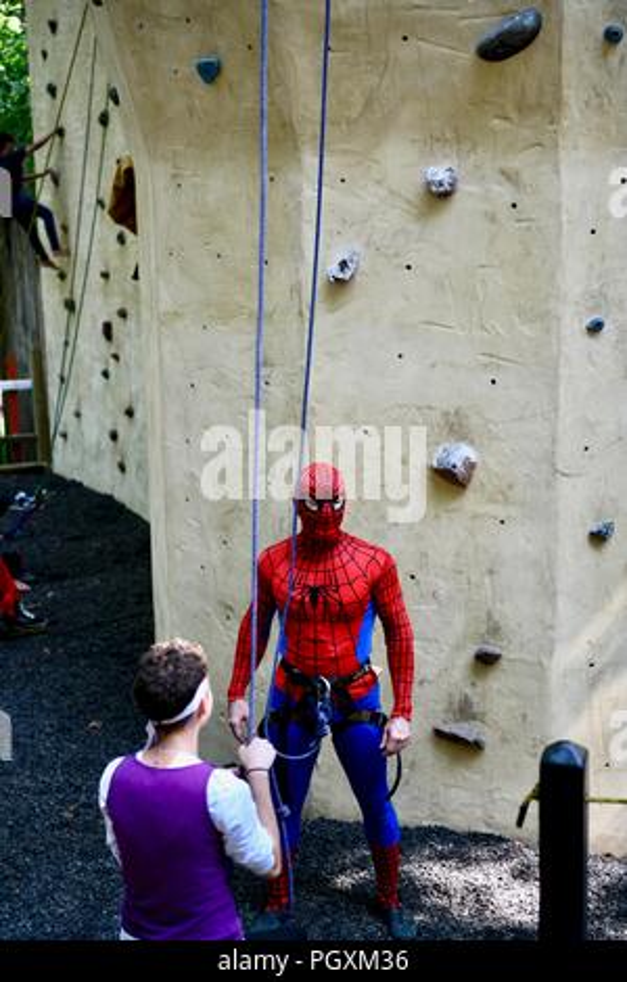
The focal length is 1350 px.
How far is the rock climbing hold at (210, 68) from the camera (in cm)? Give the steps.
Edge pixels: (208, 56), (208, 85)
Actual size ≈ 11.4 cm
Size in the image = 85 − 56 = 29 px
Distance from the camera = focal length × actual size ÷ size in the image = 1350 × 11.4 ÷ 29 = 530.7 cm
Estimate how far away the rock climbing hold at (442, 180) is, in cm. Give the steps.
Edge pixels: (423, 182), (457, 182)
Actual size ≈ 12.9 cm
Size in the image = 457 − 423 = 34 px
Distance from the camera = focal length × actual size ÷ size in the image = 1350 × 12.9 ÷ 34 = 512.2 cm
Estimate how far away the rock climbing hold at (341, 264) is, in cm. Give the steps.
Edge pixels: (355, 249), (334, 283)
Actual size ≈ 15.5 cm
Size in the image = √((355 − 334)² + (283 − 249)²) = 40 px
Distance from the camera = focal length × actual size ÷ size in the image = 1350 × 15.5 ÷ 40 = 523.1 cm
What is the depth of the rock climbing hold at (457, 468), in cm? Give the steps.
Edge pixels: (435, 451), (475, 471)
Actual size ≈ 17.2 cm
Size in the image = √((475 − 435)² + (471 − 451)²) = 45 px
Distance from the camera = focal length × actual size ÷ size in the image = 1350 × 17.2 ÷ 45 = 516.0 cm
